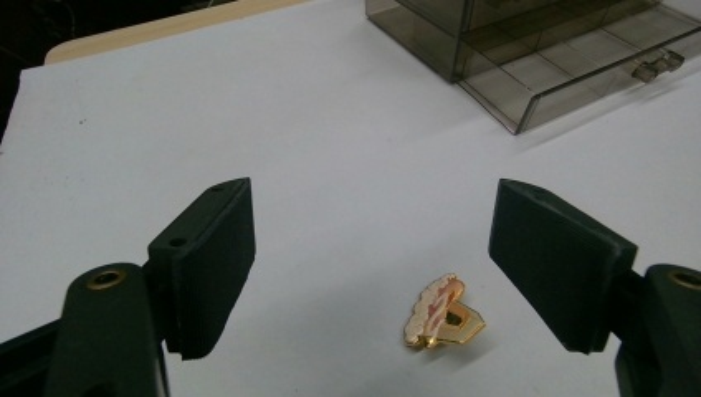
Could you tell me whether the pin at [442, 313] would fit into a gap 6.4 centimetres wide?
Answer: Yes
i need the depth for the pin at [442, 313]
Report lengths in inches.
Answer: 6.1 inches
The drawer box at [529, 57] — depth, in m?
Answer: 0.279 metres
